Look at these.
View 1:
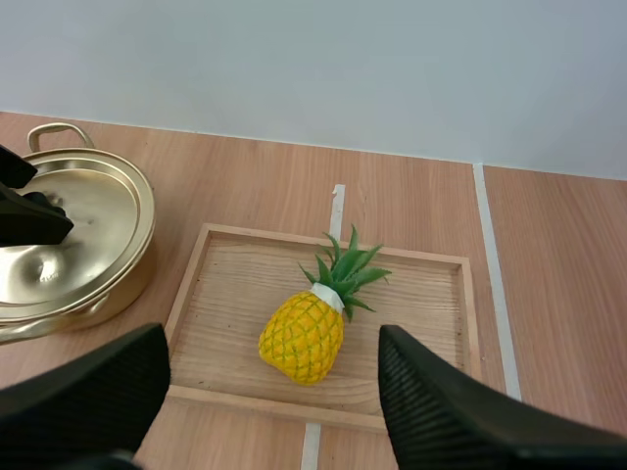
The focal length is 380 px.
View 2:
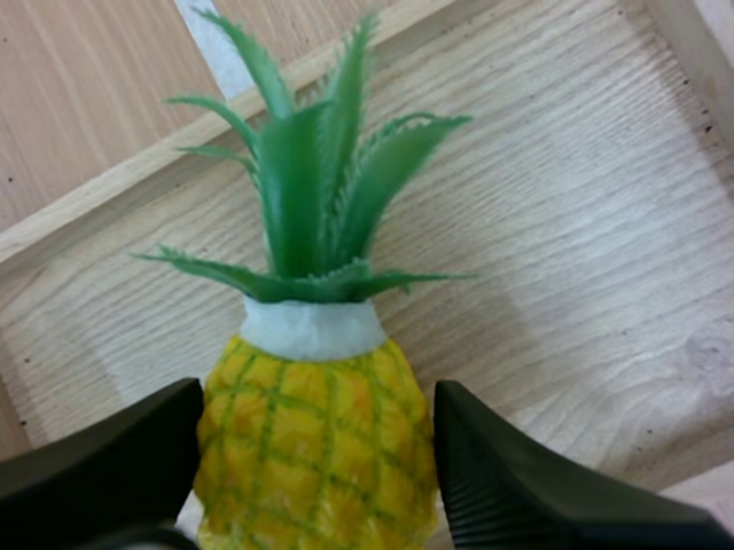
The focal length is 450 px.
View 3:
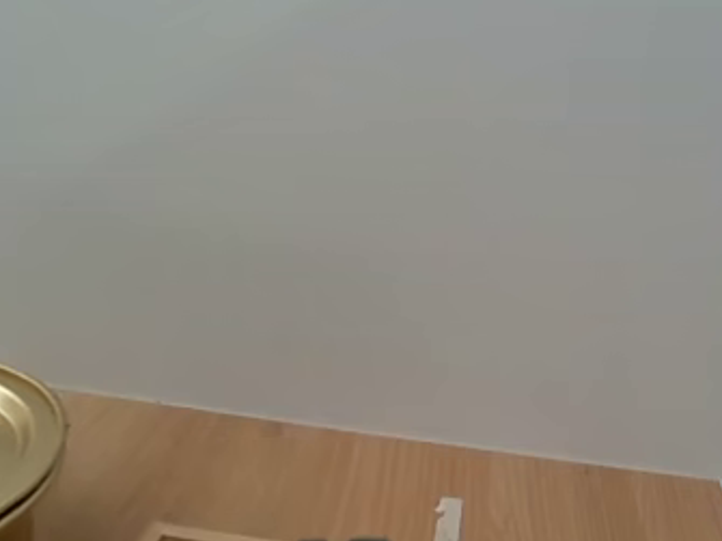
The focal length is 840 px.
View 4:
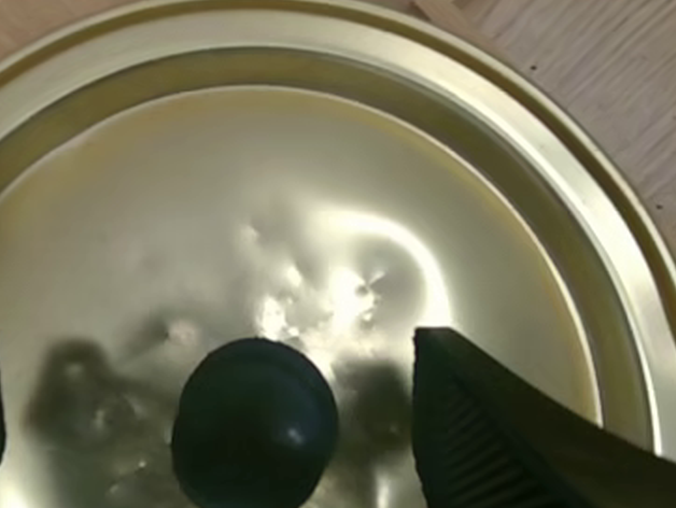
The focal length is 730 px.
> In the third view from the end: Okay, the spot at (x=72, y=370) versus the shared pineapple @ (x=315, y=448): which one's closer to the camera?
the shared pineapple @ (x=315, y=448)
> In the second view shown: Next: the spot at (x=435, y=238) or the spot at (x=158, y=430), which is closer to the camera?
the spot at (x=158, y=430)
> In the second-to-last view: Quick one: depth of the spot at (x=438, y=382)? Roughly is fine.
about 487 millimetres
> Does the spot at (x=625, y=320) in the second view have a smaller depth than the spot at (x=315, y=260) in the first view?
yes
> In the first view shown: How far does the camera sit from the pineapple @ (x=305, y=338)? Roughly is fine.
about 272 millimetres
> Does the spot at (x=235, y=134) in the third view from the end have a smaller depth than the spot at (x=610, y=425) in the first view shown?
yes
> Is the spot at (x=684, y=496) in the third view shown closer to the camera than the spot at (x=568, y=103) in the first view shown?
no
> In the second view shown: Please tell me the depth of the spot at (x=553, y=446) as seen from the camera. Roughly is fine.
about 134 millimetres
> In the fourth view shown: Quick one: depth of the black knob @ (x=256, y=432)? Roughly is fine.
about 106 millimetres
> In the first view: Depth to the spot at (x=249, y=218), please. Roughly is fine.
about 407 millimetres
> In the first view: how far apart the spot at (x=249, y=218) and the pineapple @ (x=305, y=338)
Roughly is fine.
about 176 millimetres
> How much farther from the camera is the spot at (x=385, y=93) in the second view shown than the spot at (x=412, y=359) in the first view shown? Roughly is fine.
54 millimetres
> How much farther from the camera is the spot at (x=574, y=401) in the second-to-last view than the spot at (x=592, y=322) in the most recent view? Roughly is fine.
329 millimetres
